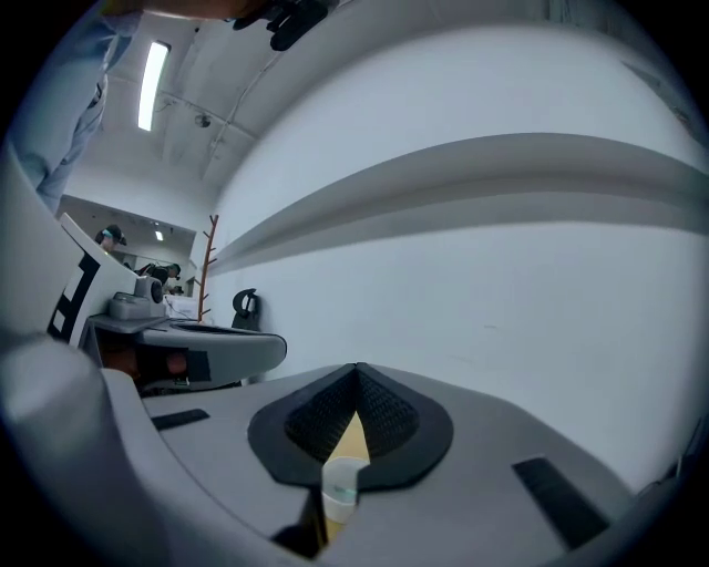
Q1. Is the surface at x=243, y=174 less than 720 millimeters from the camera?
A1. no

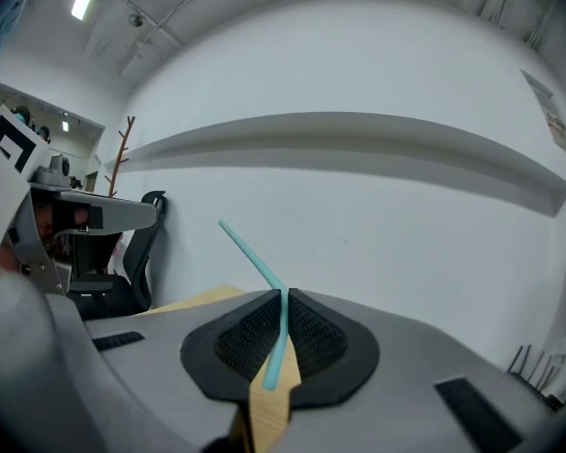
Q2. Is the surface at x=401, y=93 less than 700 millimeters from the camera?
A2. yes

